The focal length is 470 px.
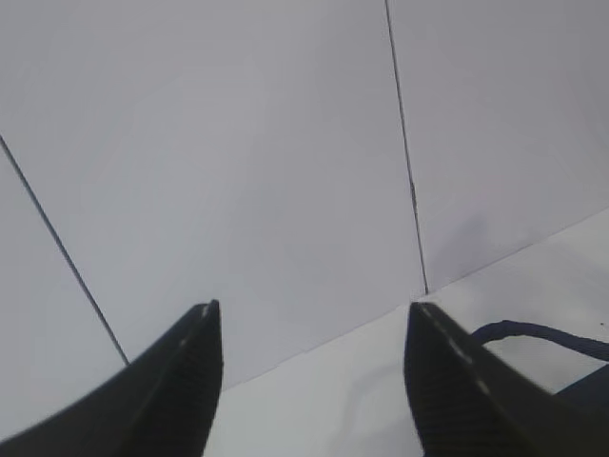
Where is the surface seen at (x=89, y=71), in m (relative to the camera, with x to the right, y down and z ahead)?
(-0.164, -0.108, 0.360)

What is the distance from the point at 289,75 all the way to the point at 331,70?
0.04 m

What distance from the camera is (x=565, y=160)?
0.58 metres

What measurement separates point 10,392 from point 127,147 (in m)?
0.26

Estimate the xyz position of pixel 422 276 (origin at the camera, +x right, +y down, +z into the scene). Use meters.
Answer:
(0.143, 0.078, 0.573)

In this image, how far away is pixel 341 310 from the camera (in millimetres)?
550

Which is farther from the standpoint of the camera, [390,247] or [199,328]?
[390,247]

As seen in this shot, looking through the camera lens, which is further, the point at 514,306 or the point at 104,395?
the point at 514,306

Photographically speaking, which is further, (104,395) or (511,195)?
(511,195)

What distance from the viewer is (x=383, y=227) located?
1.708 ft

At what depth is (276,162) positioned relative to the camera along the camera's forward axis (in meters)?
0.44

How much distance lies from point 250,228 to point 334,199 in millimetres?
92

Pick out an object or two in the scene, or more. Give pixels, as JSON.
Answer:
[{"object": "bag handle", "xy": [538, 335]}]

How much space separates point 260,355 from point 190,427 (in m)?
0.46

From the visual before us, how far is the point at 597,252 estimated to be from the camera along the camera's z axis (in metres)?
0.58

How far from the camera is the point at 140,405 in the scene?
0.244 ft

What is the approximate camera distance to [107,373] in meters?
0.47

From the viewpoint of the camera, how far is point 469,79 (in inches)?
19.05
